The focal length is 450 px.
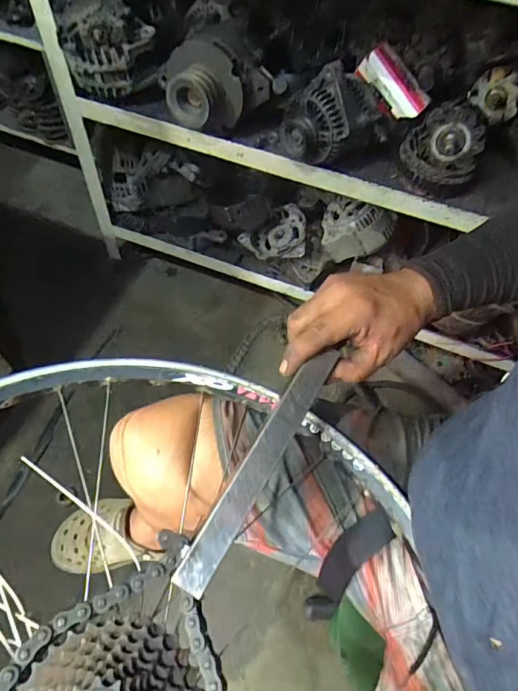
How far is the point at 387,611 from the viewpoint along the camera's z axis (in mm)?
464

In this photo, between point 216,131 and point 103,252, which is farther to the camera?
point 103,252

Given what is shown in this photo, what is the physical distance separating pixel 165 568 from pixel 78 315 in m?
0.91

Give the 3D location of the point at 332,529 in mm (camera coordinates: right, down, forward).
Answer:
(72, 182, 448)

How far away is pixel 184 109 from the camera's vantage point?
0.78 m

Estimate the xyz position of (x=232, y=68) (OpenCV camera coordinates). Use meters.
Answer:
(-0.044, -0.458, 0.751)

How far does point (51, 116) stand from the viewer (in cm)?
130.0

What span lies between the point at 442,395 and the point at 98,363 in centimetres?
84.4

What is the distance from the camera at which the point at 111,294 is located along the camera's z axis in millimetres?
1174

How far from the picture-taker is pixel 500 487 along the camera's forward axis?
0.994 feet

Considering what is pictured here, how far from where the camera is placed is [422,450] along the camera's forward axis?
0.47m

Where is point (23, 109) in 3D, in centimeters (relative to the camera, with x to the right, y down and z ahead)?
(-69.1, -69.3, 133.3)

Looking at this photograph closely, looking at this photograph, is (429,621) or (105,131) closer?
(429,621)

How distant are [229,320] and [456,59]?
0.74 m

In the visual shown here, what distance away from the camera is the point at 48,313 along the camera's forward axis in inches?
43.01

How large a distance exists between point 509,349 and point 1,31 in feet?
4.70

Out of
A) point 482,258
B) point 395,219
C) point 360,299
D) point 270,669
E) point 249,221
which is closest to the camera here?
point 360,299

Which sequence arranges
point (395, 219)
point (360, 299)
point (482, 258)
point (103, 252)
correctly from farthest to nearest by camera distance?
point (103, 252) > point (395, 219) > point (482, 258) > point (360, 299)

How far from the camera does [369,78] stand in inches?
30.64

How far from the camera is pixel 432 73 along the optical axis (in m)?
0.77

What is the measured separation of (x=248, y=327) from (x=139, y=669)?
972 millimetres

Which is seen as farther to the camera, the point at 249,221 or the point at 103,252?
the point at 103,252

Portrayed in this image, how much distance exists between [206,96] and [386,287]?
54.2 cm
